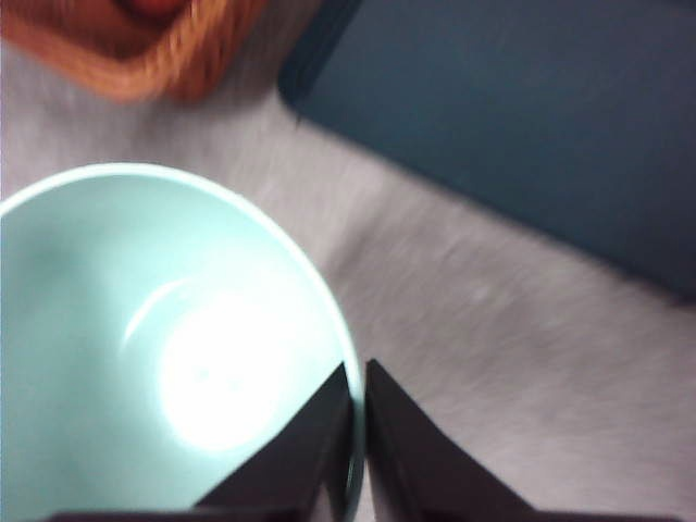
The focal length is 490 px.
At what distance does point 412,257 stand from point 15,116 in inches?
11.55

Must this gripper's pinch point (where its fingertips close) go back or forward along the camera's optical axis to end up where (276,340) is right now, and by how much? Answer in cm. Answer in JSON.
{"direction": "forward", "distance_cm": 2.5}

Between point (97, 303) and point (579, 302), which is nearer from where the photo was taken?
point (97, 303)

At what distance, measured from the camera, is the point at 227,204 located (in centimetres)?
11.3

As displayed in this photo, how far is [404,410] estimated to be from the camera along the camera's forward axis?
3.71 inches

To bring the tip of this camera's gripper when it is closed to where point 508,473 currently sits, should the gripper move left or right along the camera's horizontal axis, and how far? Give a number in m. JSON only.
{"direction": "right", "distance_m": 0.067}

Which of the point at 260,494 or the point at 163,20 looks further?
the point at 163,20

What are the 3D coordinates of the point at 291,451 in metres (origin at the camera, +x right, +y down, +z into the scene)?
(-0.011, 0.031, 0.080)

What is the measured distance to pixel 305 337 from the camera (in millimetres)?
143

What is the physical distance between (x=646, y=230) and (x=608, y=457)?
0.342ft

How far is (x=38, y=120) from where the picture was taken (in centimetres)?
33.2

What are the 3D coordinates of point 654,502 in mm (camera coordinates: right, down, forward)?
(124, 102, 205)

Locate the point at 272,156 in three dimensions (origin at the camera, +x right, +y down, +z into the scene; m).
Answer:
(-0.049, -0.061, 0.287)

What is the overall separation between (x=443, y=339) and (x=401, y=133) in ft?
0.376

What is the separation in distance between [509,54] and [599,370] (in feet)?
0.559

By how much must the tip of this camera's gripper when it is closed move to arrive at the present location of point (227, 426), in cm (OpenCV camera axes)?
(-4.0, 2.1, 2.6)

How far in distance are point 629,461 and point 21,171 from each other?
384 mm

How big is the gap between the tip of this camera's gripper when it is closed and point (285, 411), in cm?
3.5

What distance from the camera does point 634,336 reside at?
0.223 metres

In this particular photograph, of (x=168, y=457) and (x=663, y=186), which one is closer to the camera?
(x=168, y=457)

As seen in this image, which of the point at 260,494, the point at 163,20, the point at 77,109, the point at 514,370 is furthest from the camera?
the point at 77,109

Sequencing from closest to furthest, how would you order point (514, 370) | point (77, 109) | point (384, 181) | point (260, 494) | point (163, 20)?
point (260, 494)
point (514, 370)
point (384, 181)
point (163, 20)
point (77, 109)

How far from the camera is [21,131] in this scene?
333mm

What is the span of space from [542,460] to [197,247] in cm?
17.5

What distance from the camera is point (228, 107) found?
0.992 feet

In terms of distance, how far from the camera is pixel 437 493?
0.069m

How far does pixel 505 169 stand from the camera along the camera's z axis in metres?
0.253
